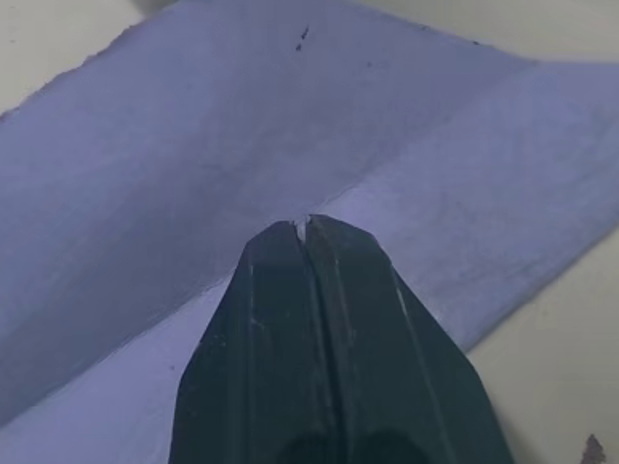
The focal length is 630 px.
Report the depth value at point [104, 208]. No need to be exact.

Along the camera's viewing axis, point [104, 208] is 11 centimeters out.

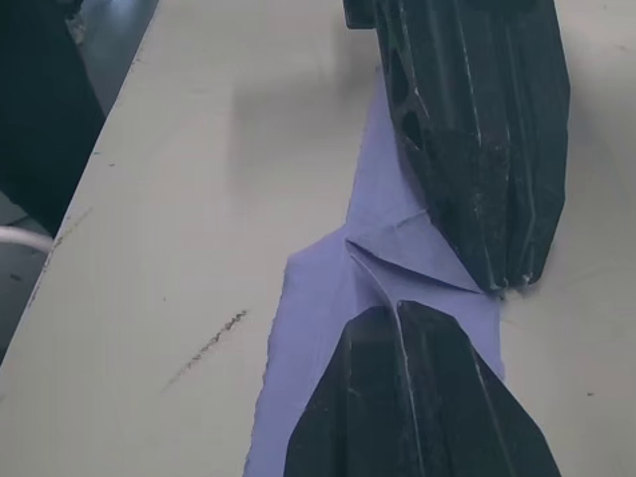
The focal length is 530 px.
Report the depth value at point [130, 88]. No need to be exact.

Along the camera's viewing axis, point [130, 88] is 16 centimeters out.

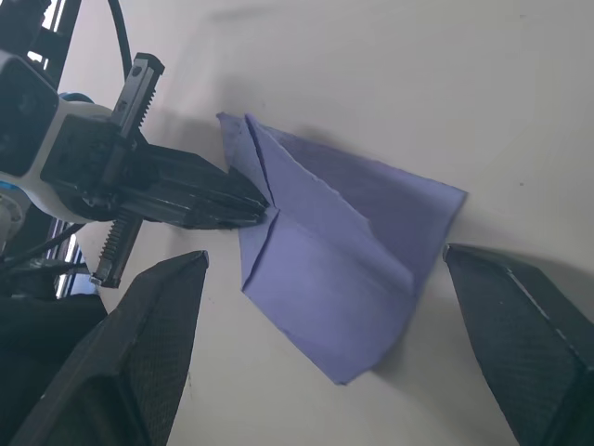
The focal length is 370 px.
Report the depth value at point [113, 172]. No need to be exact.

Along the camera's viewing axis, point [113, 172] is 17 centimeters out.

